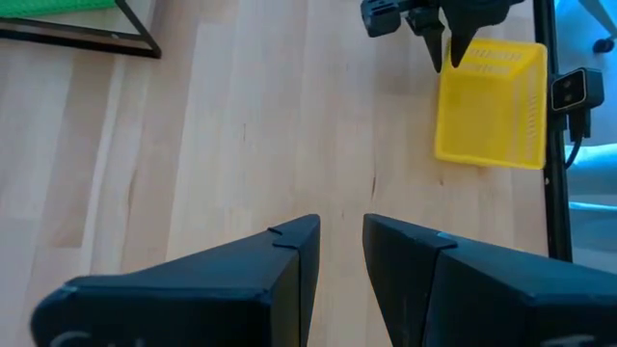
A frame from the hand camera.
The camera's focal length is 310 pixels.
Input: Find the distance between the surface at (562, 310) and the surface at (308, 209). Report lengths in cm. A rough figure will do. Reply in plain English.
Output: Just about 34 cm.
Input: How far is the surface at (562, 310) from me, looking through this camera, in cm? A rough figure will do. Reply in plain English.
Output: The camera is 4 cm from the surface at (562, 310).
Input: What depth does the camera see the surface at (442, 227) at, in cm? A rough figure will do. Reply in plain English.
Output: About 39 cm from the camera.
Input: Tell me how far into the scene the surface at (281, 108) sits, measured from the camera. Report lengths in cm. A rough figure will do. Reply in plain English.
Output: 40 cm or so.
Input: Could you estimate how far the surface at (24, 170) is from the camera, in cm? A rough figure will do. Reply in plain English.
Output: About 35 cm from the camera.
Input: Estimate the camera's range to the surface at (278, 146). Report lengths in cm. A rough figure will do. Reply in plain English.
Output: Its depth is about 39 cm.
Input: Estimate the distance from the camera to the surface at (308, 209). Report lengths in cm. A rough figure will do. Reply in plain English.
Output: Around 38 cm.
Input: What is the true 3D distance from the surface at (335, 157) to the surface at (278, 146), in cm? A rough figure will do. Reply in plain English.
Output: Around 7 cm, point to point.
